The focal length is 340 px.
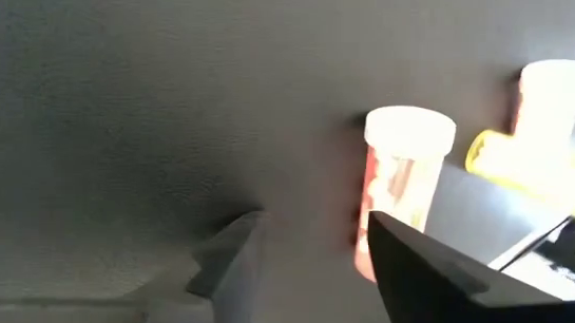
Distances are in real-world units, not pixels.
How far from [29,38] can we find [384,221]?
9.0cm

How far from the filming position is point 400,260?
81 millimetres

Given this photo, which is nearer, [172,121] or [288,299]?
[172,121]

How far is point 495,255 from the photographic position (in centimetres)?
22.8

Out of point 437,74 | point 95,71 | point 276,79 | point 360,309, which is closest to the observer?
point 95,71

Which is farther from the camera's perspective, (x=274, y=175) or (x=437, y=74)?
(x=437, y=74)

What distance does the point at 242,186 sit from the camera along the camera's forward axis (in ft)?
0.330

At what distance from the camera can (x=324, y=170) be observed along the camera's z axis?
11.5 cm

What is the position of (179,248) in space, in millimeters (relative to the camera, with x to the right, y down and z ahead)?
(-31, 25, 98)

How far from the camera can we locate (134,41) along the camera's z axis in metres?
0.072

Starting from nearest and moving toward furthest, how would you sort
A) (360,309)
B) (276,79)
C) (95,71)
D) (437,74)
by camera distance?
(95,71), (276,79), (437,74), (360,309)

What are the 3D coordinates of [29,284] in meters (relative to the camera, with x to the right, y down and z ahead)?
(-0.059, 0.028, 0.075)

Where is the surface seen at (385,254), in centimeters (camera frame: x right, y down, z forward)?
(2.6, 2.4, 8.9)

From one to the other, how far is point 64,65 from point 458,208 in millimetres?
176

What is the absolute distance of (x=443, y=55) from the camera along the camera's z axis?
124mm

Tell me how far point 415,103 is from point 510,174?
0.227 feet

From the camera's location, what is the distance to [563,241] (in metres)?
0.290

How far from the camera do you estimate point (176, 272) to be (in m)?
0.065

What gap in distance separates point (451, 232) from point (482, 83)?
0.261ft

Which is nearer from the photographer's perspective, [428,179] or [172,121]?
[172,121]

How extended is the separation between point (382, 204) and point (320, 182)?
0.072 ft

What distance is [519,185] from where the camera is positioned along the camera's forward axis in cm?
15.7
